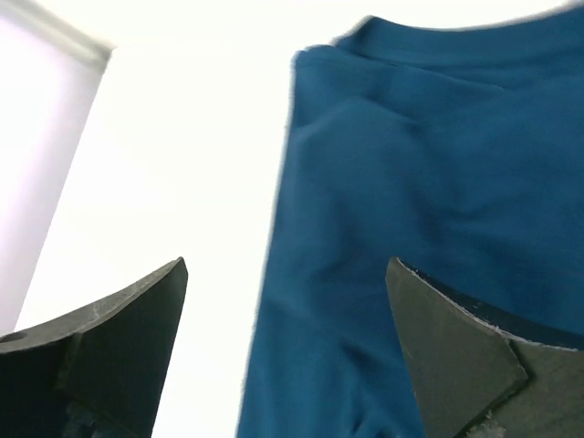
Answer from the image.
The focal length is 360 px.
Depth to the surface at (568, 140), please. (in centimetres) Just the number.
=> 16.5
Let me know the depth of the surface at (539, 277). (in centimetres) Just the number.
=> 15.9
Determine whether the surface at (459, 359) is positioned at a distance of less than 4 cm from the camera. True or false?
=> False.
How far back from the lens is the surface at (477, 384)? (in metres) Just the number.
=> 0.079
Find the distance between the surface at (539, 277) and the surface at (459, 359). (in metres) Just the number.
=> 0.101
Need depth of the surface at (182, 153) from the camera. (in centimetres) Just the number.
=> 33.5
